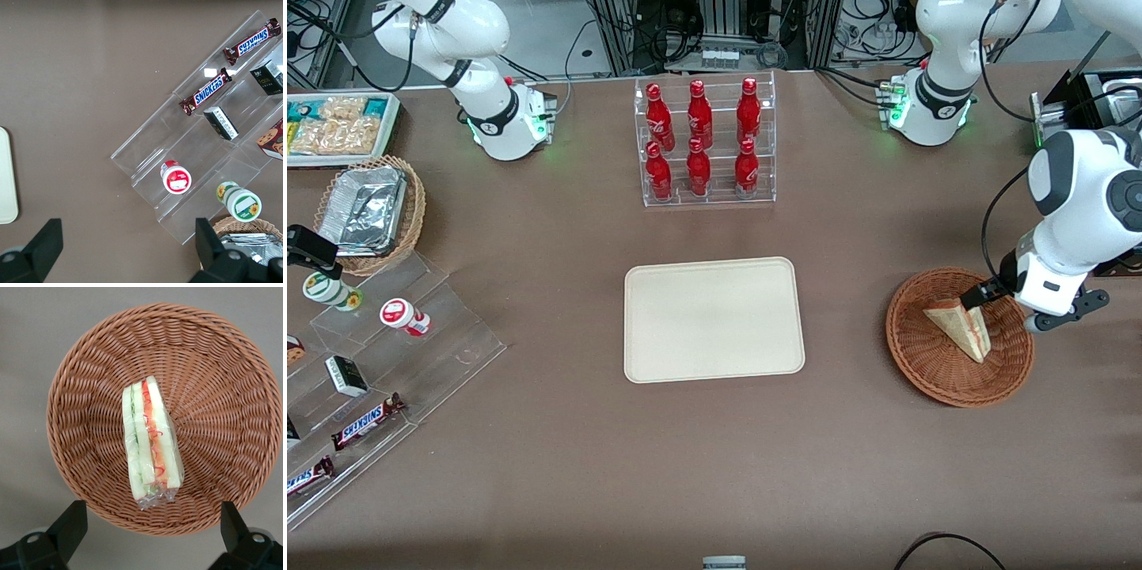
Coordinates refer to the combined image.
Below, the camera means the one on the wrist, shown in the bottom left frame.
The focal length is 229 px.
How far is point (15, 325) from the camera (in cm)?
30.7
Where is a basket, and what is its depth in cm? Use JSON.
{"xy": [230, 363], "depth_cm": 29.3}
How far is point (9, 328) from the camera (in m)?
0.308
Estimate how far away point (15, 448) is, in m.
0.343
